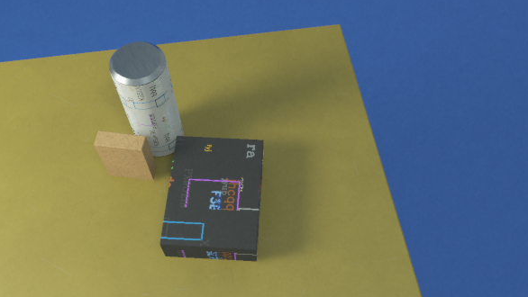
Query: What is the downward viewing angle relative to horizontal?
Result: 58 degrees
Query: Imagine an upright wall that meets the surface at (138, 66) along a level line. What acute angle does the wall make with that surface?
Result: 90 degrees
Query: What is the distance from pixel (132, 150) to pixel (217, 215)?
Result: 0.11 m
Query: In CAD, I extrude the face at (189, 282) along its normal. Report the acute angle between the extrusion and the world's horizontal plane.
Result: 90 degrees
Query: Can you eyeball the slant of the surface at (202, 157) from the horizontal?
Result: 0 degrees
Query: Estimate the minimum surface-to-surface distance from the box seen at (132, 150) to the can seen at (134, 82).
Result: 0.01 m
